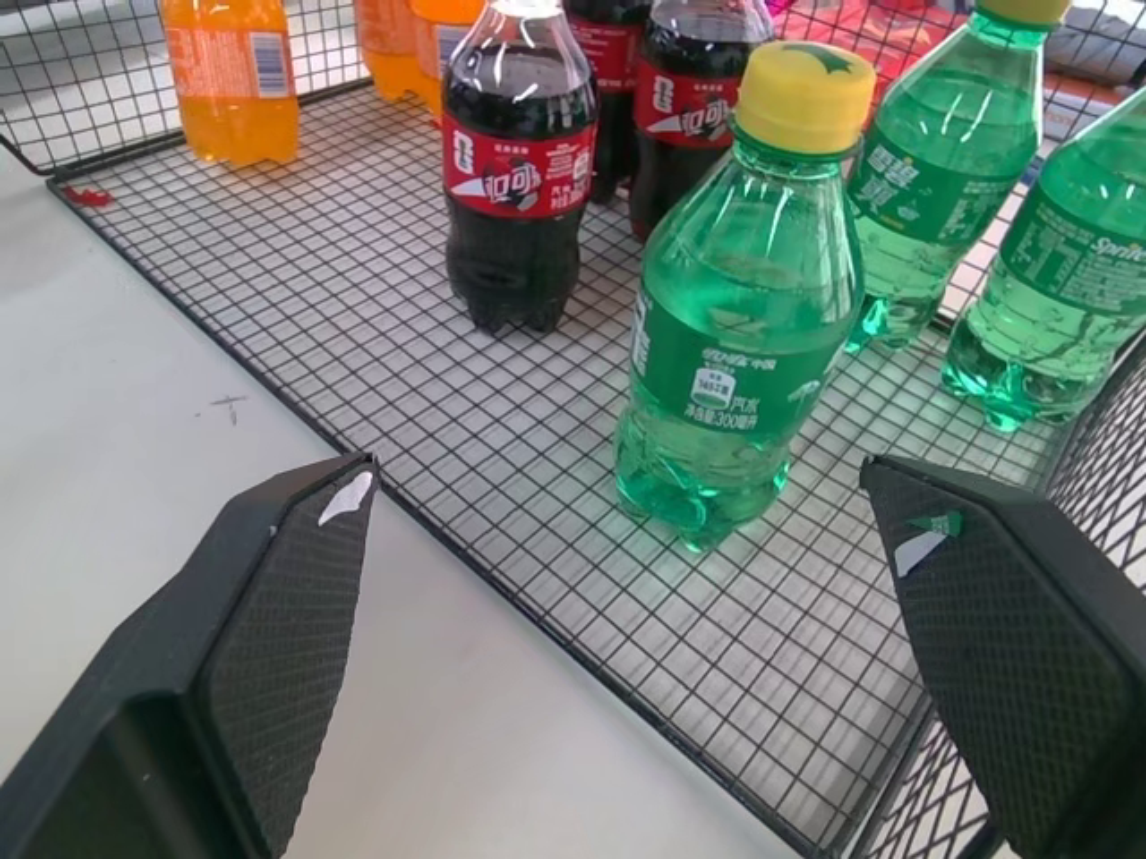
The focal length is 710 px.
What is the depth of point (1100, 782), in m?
0.06
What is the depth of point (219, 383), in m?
0.30
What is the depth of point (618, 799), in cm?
20.5
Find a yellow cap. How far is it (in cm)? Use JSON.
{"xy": [804, 101], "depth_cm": 15.6}
